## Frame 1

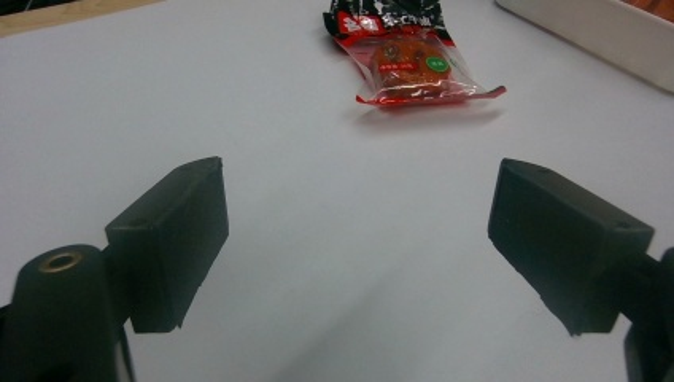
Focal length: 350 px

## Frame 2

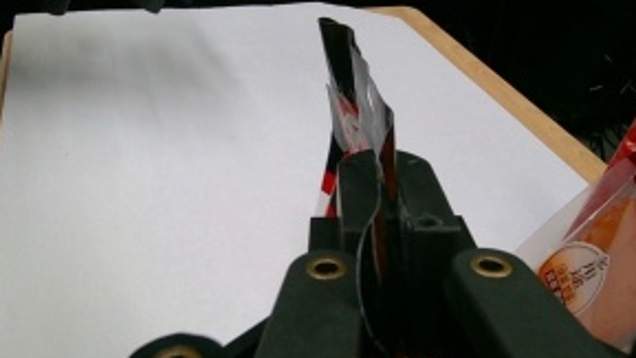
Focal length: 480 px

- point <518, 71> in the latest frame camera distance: 64 inches
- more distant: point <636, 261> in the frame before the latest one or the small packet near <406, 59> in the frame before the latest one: the small packet near <406, 59> in the frame before the latest one
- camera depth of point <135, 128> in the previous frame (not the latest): 9 inches
